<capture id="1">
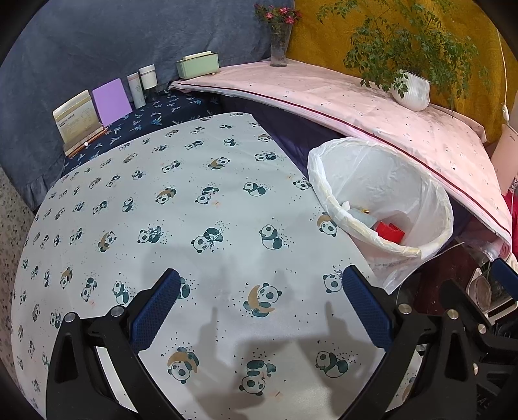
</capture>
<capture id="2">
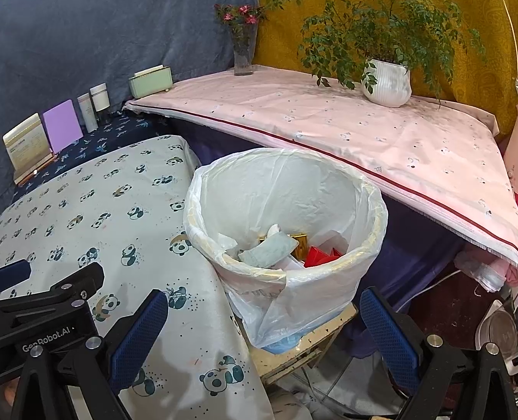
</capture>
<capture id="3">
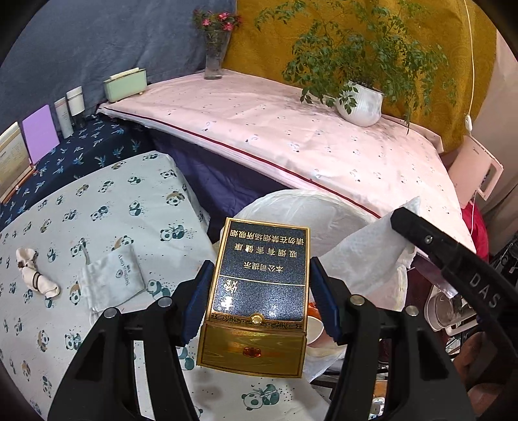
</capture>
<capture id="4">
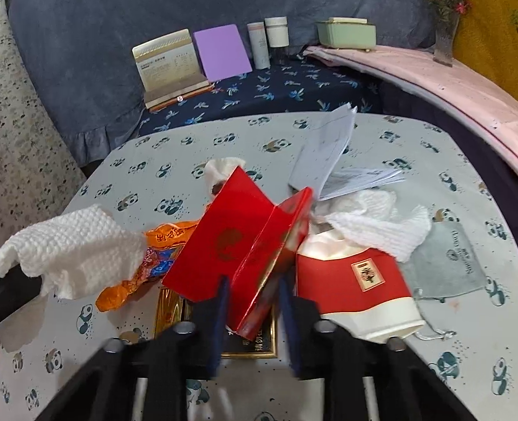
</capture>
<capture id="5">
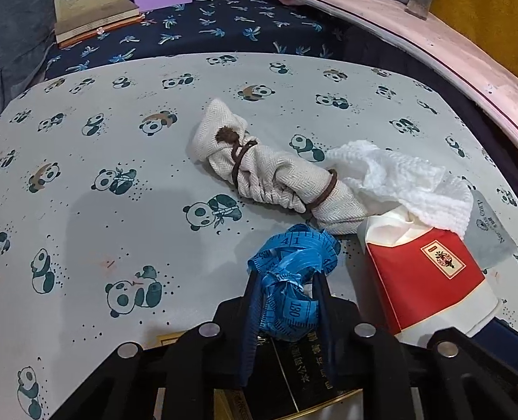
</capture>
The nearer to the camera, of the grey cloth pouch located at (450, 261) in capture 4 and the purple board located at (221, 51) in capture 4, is the grey cloth pouch.
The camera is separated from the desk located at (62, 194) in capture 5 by seventeen centimetres.
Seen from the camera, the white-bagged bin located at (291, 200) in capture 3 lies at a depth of thirty-one centimetres.
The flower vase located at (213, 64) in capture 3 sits eighty centimetres from the camera.
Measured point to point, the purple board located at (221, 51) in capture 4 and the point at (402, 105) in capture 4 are sixty-two centimetres apart.
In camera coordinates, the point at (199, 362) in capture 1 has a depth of thirteen centimetres.
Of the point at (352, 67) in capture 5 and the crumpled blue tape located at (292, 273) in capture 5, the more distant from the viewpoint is the point at (352, 67) in capture 5.
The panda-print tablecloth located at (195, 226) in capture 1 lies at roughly twenty-three centimetres from the camera.
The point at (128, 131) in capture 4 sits seventy-four centimetres from the camera.
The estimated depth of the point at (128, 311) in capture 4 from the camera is eighteen centimetres.
